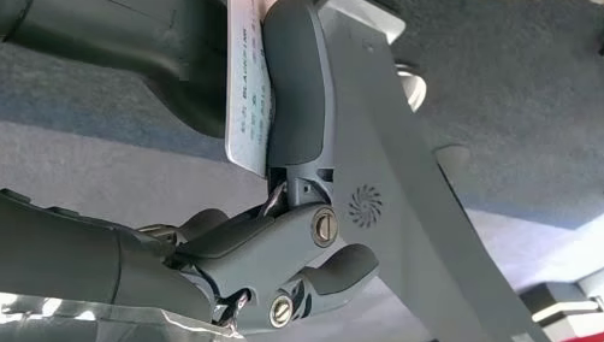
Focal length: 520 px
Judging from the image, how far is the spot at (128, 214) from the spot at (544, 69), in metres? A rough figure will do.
I get 1.53 m.
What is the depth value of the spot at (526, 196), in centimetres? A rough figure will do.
Close to 281 cm.
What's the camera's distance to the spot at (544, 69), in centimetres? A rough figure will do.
Maybe 184 cm.
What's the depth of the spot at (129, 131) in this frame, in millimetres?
Looks like 1429 mm.
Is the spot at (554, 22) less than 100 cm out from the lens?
No
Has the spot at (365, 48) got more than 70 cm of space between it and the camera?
Yes
